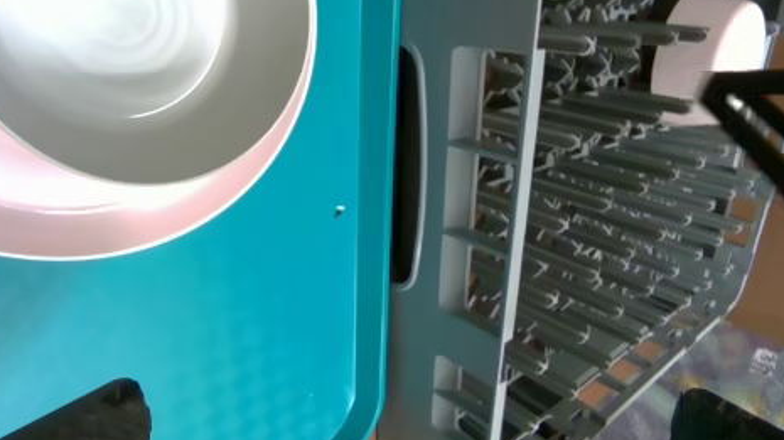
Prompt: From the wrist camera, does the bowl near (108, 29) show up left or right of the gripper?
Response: Left

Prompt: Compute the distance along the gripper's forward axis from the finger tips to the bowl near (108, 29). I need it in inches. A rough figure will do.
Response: Roughly 6 inches

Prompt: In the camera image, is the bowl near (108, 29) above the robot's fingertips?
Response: Yes

